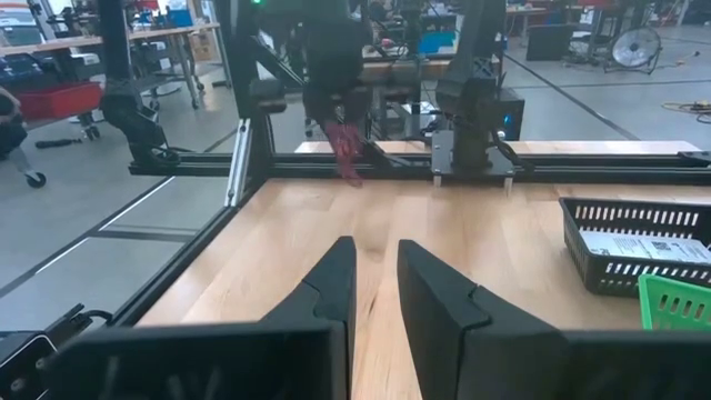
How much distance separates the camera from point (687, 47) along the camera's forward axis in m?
4.250

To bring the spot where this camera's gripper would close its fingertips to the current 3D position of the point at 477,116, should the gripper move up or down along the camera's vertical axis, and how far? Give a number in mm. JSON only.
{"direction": "up", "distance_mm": 139}

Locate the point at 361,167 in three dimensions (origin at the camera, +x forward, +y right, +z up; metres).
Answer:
(0.611, 0.012, 0.053)

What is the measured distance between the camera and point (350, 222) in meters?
0.496

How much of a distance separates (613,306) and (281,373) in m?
0.395

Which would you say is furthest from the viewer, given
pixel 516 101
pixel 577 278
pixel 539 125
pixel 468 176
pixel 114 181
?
pixel 539 125

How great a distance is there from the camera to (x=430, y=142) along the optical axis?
2.316 ft

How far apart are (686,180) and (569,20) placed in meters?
5.176

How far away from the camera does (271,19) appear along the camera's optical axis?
1.275 feet

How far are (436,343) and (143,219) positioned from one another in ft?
8.129

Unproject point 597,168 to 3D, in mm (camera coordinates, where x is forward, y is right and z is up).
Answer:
(551, 374, 47)

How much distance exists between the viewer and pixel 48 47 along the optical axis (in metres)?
3.119

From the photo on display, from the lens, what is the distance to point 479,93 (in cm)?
51.1

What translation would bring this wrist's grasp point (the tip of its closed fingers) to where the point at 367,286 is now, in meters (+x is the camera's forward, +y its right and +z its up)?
(0.270, 0.003, -0.073)

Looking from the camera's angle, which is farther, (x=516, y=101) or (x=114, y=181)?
(x=114, y=181)

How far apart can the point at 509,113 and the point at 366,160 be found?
2064 mm

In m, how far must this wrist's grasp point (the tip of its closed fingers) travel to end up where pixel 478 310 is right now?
0.046

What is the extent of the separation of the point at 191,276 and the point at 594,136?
3.344m

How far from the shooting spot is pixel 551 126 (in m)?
3.158

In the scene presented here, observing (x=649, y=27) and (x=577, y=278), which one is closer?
(x=577, y=278)

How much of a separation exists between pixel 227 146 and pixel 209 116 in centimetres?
115.8

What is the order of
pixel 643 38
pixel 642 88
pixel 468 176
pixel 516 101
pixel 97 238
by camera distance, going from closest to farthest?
pixel 468 176, pixel 97 238, pixel 516 101, pixel 642 88, pixel 643 38

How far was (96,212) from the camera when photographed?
7.474 feet

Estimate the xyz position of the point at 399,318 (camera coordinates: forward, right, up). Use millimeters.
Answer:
(337, 42, -112)

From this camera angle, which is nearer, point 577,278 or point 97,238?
point 577,278

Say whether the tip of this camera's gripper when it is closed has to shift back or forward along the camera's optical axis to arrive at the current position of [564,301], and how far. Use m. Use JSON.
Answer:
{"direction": "forward", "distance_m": 0.233}

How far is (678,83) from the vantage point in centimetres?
401.3
